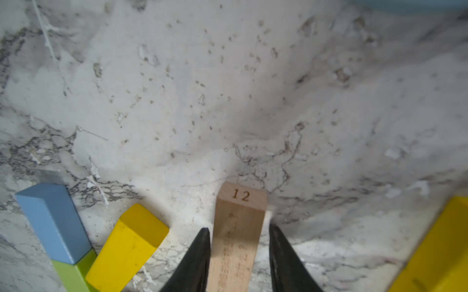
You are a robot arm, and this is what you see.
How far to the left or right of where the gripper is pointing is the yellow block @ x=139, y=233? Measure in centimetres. left 6
